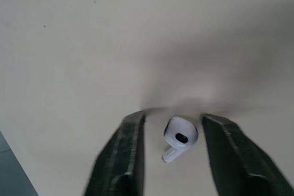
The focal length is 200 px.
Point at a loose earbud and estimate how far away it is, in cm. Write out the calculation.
Pixel: (179, 137)
Edges: (165, 139), (196, 141)
Size in the image = √((196 - 165)² + (141 - 139)²) = 31 px
Actual size ≈ 1.6 cm
Depth = focal length · actual size / size in the image = 200 · 1.6 / 31 = 10.3 cm
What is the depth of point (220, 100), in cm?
10.1
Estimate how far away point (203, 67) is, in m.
0.095
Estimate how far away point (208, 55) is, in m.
0.092
